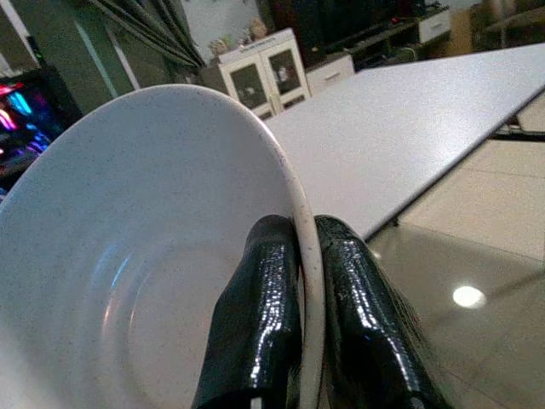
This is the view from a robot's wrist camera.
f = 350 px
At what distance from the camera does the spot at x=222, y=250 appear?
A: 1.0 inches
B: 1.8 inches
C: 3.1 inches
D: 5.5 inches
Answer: D
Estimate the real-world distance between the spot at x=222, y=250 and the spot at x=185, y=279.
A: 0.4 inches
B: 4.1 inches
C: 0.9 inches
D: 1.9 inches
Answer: C
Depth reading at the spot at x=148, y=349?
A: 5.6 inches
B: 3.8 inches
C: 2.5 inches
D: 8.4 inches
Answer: A
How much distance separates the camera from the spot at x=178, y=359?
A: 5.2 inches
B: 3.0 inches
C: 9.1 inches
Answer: A
